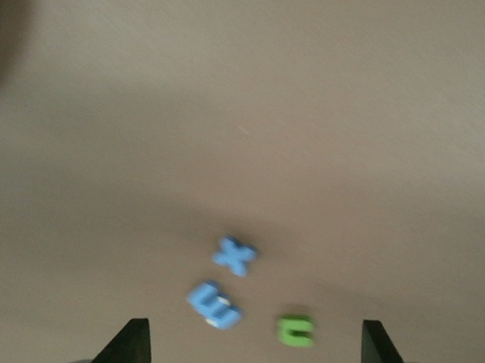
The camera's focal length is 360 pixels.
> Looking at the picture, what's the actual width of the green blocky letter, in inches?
1.1
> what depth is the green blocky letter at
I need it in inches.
11.2
